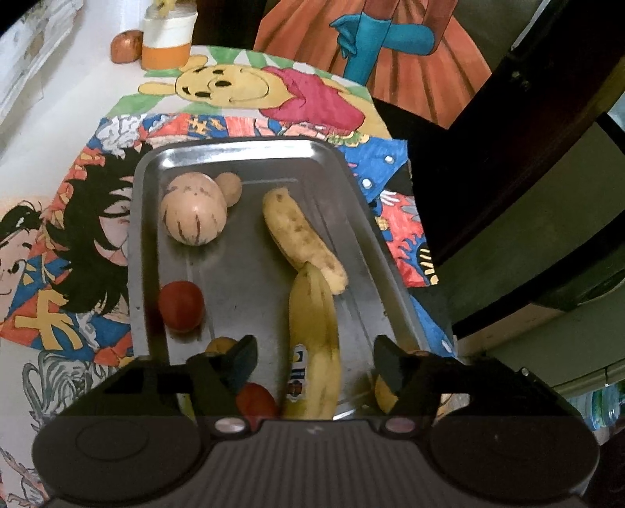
I need to know if the small brown fruit @ [231, 188] is closer than 30 cm to the camera. True or false?
True
From the camera's point of view, is the red fruit @ [181, 306] or the spotted banana @ [303, 238] farther away?
That would be the spotted banana.
how far is the small brown fruit @ [231, 188] from the spot at pixel [90, 372] in real life
About 17.0 cm apart.
farther from camera: the steel tray @ [344, 176] or the striped melon @ [193, 214]?
The steel tray, I'd say.
So how far away from us is the yellow stickered banana @ [313, 348] in this picture?
Its depth is about 15.8 cm.
